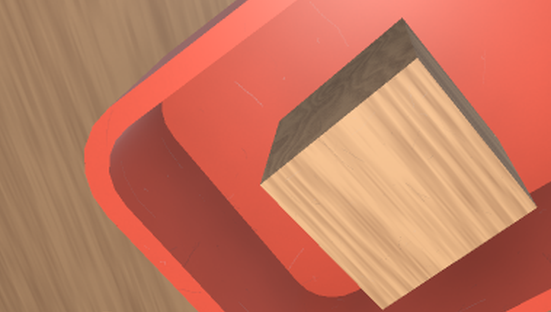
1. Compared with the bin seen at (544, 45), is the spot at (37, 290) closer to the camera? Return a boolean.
false
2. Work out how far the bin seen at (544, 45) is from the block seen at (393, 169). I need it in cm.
Approximately 7.7 cm.
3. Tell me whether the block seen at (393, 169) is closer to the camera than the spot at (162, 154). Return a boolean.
true
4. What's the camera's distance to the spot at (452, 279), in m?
Roughly 0.214 m.
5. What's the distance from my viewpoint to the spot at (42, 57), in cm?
About 23.1 cm from the camera.
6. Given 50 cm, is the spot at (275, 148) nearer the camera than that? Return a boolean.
true
